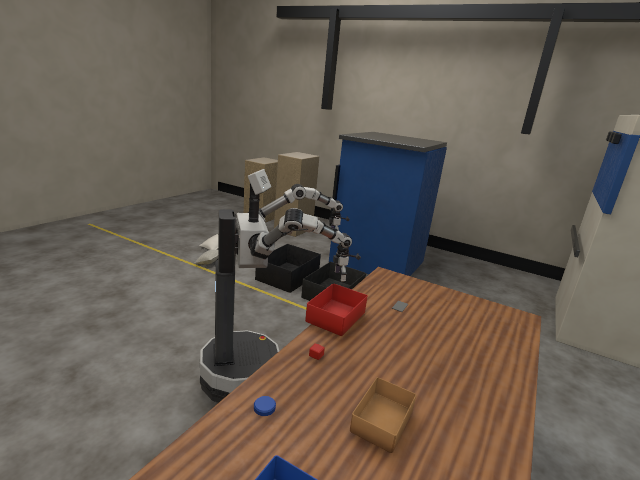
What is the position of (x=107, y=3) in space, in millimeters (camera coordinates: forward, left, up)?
(5325, 2894, 3220)

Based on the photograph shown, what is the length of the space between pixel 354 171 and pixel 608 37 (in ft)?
10.344

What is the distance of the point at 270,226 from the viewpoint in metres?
6.109

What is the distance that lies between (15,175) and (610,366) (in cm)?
683.6

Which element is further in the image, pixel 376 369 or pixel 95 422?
pixel 95 422

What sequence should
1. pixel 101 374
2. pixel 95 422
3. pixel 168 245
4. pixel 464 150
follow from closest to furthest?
pixel 95 422 → pixel 101 374 → pixel 168 245 → pixel 464 150

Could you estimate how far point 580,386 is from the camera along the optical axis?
10.427 feet

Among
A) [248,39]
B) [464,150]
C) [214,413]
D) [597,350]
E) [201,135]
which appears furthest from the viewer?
[201,135]

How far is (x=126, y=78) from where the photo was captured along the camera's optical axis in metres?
5.823

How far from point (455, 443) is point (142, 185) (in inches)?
249.38

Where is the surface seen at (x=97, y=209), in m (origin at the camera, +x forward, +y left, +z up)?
(5.951, 3.386, 0.464)

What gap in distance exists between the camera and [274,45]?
639.1 centimetres

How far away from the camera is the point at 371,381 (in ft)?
5.938

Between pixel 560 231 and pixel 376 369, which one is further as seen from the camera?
pixel 560 231

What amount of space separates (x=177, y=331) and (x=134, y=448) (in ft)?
3.850

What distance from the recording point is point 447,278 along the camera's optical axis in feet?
16.118

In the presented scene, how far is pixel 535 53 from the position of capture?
15.396 ft

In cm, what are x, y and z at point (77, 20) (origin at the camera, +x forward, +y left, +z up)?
(506.1, 313.9, 284.1)

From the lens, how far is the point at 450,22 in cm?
505.2

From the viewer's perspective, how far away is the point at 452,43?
510.3 centimetres

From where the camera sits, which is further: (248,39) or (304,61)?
(248,39)

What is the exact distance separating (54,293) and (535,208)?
5.609 metres

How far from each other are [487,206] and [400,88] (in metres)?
2.068
